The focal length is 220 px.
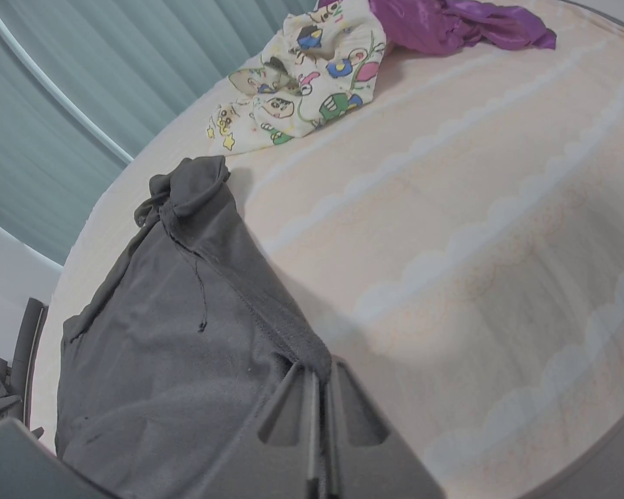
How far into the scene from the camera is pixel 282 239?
0.160m

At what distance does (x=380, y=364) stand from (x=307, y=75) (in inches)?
9.66

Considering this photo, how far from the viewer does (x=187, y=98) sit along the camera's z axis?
1137 millimetres

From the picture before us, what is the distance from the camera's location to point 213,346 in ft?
0.433

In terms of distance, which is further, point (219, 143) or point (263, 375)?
point (219, 143)

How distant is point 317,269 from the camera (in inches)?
5.33

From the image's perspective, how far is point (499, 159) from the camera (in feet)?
0.366

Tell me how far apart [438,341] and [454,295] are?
23 mm

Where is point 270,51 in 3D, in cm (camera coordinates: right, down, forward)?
(-6.0, -27.8, 24.9)

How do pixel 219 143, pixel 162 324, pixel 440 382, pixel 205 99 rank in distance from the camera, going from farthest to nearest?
pixel 205 99
pixel 219 143
pixel 162 324
pixel 440 382

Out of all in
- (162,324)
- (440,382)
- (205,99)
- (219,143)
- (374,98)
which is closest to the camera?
(440,382)

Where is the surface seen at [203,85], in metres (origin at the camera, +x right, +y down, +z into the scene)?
(-0.680, -1.010, 1.115)

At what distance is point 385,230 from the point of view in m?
0.127

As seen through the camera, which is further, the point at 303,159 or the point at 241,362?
the point at 303,159

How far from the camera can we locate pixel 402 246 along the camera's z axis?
0.386ft

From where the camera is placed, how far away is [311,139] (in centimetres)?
20.8

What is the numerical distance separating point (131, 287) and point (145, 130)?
5.064ft

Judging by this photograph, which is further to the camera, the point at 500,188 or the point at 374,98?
the point at 374,98

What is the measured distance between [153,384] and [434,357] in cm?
19.2

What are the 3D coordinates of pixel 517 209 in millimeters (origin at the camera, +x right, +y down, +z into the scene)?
(112, -21, 94)

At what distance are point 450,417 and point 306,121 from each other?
23.9cm

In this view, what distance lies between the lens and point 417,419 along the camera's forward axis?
75mm

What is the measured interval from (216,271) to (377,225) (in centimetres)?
11.2
